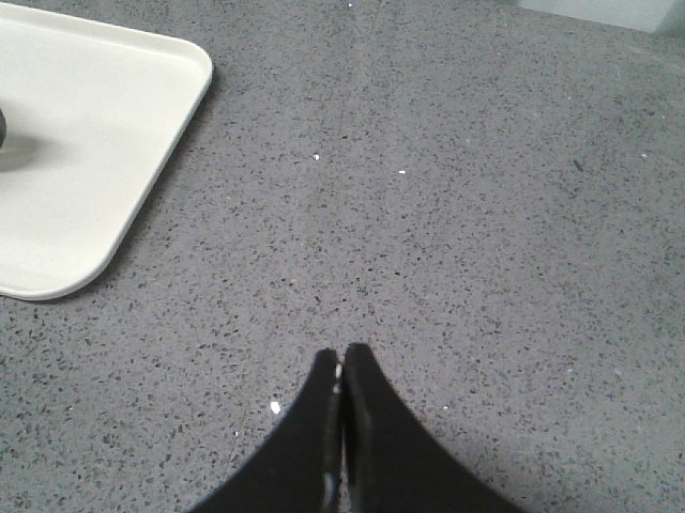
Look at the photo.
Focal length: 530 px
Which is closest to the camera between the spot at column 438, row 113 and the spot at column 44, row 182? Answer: spot at column 44, row 182
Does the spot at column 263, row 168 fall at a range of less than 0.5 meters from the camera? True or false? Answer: true
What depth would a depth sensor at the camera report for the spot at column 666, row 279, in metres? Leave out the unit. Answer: 0.310
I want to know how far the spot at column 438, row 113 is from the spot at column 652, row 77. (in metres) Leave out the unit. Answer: 0.187
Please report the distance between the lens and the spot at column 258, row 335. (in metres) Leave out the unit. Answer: 0.269
